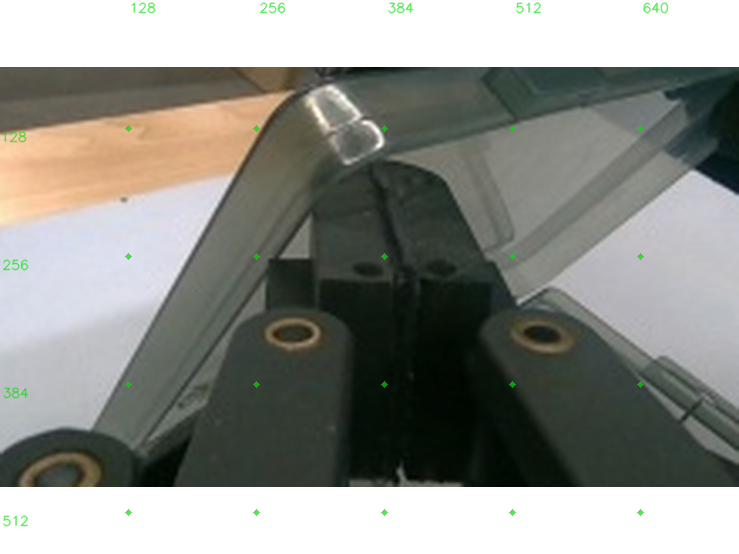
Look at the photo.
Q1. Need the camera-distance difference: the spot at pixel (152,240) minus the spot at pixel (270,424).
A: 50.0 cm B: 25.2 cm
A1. B

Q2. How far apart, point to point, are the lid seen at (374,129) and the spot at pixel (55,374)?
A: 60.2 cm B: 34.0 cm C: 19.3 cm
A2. C

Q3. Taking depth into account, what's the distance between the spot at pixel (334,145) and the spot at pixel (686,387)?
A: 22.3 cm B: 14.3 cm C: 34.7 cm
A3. A

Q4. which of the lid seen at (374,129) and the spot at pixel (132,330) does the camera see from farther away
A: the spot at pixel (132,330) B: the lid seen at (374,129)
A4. A

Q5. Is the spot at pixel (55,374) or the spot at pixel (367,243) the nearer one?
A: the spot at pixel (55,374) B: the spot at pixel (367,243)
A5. B

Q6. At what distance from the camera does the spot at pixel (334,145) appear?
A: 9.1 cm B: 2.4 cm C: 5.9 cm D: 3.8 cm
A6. A

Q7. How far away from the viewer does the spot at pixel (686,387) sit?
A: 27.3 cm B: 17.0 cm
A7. A

